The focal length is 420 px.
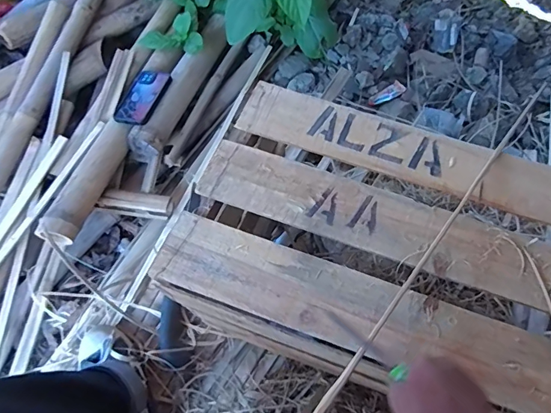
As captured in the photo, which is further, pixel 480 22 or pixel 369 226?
pixel 480 22

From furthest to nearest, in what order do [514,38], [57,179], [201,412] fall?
[514,38], [57,179], [201,412]

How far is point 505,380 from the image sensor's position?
0.46m

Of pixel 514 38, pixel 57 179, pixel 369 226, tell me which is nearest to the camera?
pixel 369 226

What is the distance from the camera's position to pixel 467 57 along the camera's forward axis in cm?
121.1

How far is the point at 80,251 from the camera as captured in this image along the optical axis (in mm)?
1007

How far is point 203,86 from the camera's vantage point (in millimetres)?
1133

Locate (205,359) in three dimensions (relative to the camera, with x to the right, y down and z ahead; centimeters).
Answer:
(-13.0, 29.6, 85.2)

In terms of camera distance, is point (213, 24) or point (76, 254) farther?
point (213, 24)

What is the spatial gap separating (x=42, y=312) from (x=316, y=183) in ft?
2.17

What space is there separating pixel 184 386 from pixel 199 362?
1.93 inches

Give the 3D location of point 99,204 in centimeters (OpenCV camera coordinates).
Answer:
(-38.1, -0.5, 98.5)

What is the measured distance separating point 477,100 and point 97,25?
105.5 cm

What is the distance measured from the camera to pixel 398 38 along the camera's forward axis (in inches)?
50.67

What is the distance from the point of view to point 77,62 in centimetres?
114.6

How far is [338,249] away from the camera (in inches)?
35.05

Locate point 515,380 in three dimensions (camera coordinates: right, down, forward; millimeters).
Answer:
(274, 198, 455)

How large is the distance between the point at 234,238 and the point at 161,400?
436mm

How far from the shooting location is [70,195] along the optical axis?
3.007 feet

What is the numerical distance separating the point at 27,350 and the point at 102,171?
38.0cm

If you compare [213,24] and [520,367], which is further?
[213,24]

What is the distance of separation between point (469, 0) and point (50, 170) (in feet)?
4.37

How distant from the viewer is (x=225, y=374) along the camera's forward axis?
84.8 centimetres
